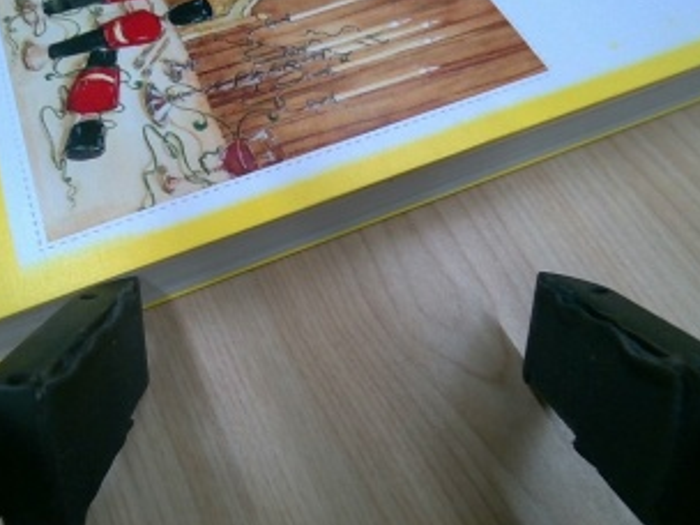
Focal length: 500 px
Tell me the distance from the viewpoint to the spot at pixel (546, 51).
124 millimetres.
How far back from the lens is the spot at pixel (512, 164)?
125 millimetres.
Distance from camera: which is greater, the spot at pixel (157, 332) or the spot at pixel (602, 118)?
The spot at pixel (602, 118).
Determine the distance from the spot at pixel (546, 51) to the spot at pixel (595, 164).
30 millimetres.
